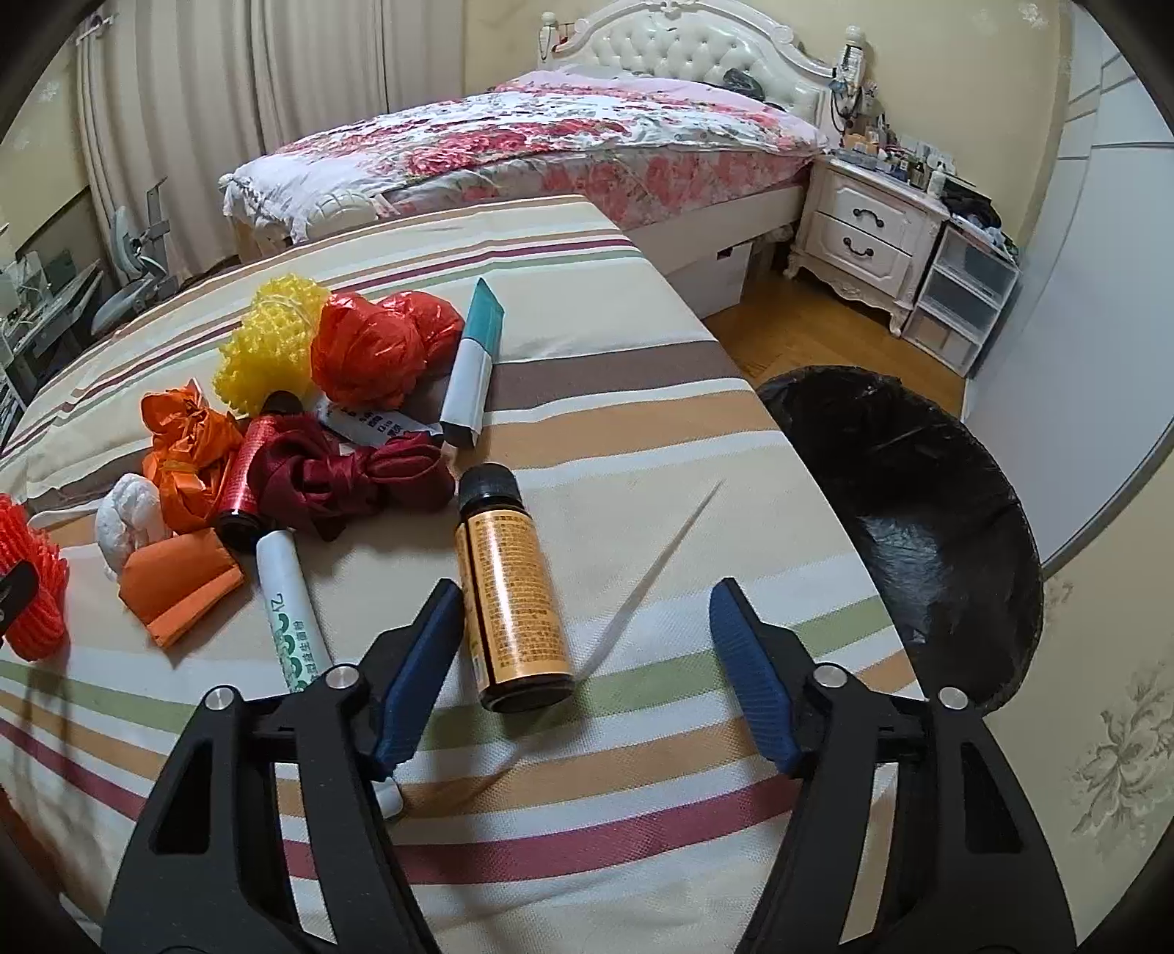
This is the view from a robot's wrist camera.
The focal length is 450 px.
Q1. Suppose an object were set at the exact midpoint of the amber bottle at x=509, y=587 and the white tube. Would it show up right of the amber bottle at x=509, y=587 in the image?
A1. no

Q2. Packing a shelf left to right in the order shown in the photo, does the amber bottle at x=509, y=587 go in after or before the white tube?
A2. after

